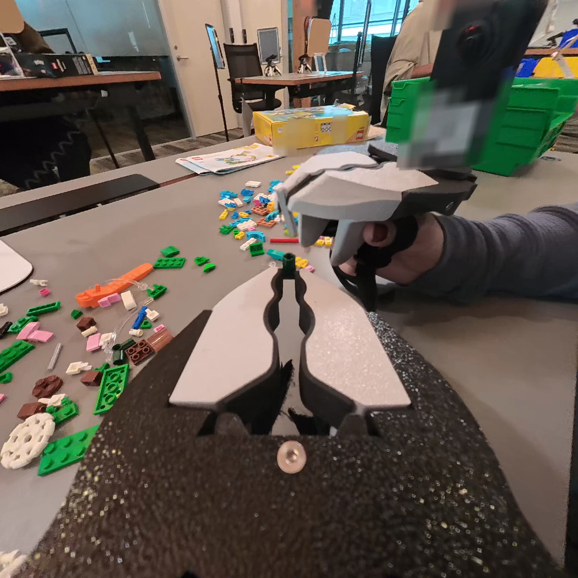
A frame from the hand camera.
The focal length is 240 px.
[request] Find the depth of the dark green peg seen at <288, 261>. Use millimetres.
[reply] Approx. 130 millimetres.
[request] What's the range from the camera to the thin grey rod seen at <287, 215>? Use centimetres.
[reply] Approx. 12.2 centimetres.
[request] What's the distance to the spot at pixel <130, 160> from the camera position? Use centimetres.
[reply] Approx. 300.9 centimetres.
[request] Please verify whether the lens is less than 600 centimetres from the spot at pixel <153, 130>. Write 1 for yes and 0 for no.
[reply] 1
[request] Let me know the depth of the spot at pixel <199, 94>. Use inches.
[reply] Approx. 139.6 inches.
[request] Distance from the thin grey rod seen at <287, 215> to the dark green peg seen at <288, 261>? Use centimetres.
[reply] Approx. 2.3 centimetres.
